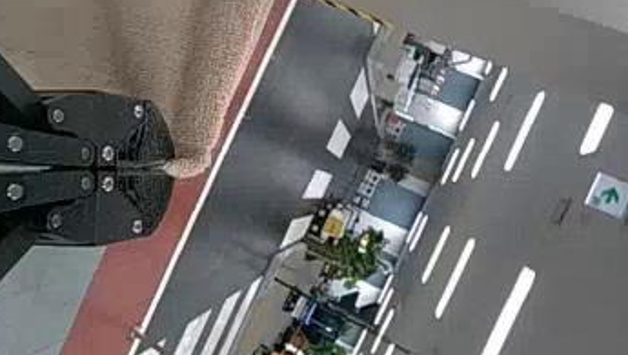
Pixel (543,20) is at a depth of 6.2 feet.
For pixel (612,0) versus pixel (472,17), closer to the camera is pixel (612,0).
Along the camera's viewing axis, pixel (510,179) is 18.4 feet out.
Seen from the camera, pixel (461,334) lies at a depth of 15.4 feet.
